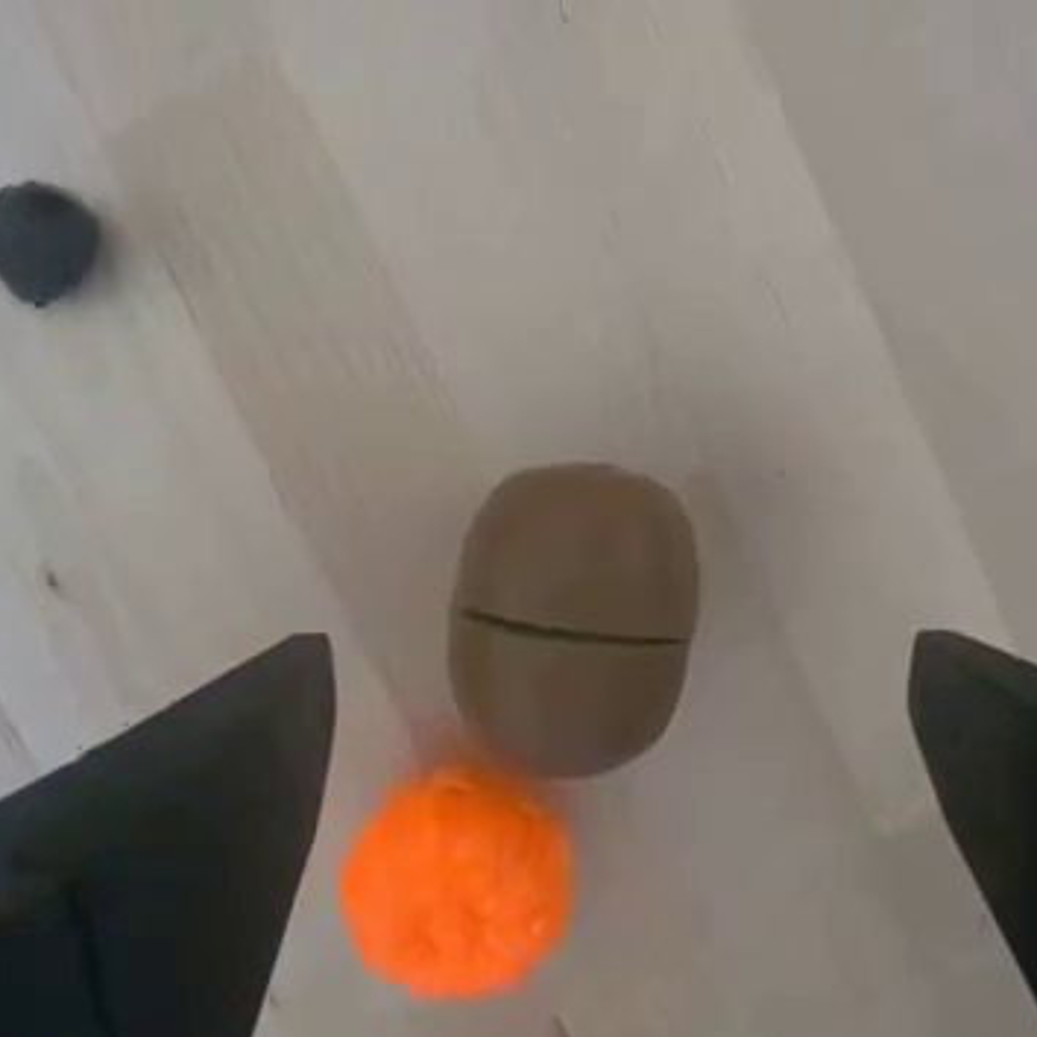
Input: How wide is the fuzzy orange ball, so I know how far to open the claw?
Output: 5.1 cm
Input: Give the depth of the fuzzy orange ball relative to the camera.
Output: 20.2 cm
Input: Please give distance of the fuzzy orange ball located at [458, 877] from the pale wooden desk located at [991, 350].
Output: 16.2 cm
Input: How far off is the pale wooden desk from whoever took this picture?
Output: 20.8 cm
